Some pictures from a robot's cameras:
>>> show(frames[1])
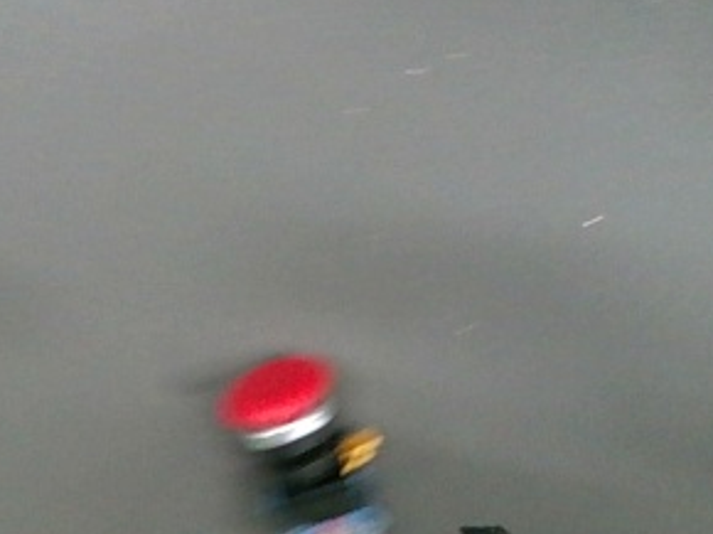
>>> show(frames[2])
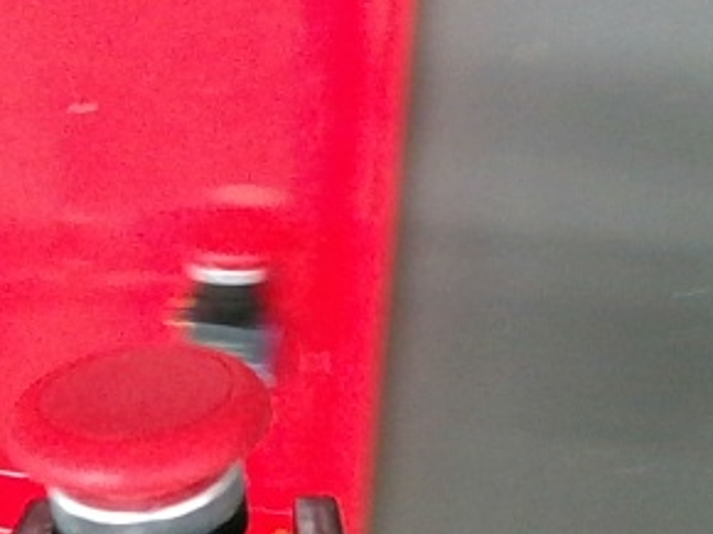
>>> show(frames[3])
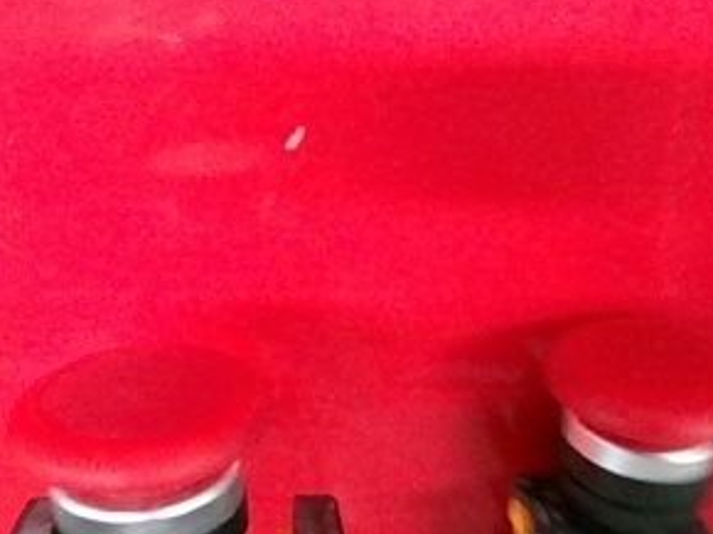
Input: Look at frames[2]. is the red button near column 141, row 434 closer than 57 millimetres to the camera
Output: no
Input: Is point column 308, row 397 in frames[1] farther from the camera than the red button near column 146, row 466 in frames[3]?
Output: yes
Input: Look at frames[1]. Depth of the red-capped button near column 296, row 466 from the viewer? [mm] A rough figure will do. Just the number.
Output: 341
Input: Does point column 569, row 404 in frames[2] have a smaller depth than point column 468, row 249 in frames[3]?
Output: no
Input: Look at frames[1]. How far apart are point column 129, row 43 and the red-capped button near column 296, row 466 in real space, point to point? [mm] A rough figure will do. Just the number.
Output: 160
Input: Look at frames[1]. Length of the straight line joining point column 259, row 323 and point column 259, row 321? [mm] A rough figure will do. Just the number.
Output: 1
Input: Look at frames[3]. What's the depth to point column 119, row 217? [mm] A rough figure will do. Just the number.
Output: 192
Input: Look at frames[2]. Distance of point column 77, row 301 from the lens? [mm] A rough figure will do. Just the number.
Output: 418
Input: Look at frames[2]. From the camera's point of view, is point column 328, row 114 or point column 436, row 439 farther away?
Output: point column 436, row 439
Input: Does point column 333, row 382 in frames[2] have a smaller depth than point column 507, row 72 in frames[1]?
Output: no
